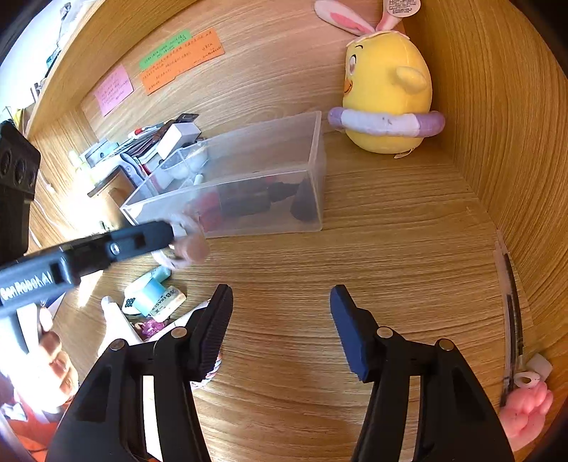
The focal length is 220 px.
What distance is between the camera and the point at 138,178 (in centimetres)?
38.0

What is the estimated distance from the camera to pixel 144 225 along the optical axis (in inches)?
4.45

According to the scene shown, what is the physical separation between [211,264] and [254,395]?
0.144 meters

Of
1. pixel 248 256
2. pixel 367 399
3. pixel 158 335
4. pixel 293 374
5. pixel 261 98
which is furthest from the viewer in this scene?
pixel 261 98

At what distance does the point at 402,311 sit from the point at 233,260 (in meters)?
0.165

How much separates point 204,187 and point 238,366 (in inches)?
6.10

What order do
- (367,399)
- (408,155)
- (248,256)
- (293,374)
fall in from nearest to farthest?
(367,399) < (293,374) < (248,256) < (408,155)

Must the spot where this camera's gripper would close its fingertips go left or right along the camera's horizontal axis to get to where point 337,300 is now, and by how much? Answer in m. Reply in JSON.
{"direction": "right", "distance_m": 0.028}

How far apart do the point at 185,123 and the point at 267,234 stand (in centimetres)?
32.4

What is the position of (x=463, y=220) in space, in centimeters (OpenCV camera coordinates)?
(18.1, -1.5, 15.9)

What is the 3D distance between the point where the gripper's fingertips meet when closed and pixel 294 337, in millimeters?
42

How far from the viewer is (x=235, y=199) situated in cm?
19.9

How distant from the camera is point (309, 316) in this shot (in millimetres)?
154

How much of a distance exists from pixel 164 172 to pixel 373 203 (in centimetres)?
31.4

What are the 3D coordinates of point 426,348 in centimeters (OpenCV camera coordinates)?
(5.8, 4.5, 6.4)

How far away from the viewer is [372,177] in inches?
9.71

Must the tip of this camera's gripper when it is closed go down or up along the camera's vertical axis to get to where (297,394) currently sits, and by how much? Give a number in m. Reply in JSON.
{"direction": "down", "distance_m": 0.066}

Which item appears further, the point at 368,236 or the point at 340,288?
the point at 368,236

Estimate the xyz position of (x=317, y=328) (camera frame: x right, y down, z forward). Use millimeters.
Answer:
(27, 66, 146)

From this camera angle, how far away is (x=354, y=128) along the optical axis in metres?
0.212

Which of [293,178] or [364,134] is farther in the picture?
[364,134]

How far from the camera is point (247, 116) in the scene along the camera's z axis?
1.258 ft

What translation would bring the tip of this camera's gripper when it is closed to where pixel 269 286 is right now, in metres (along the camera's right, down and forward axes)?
(-0.010, 0.007, 0.056)

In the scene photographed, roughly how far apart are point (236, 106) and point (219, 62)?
0.328 feet

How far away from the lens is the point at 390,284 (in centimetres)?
14.9

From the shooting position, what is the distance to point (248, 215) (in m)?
0.213

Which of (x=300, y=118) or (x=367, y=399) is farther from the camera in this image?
(x=300, y=118)
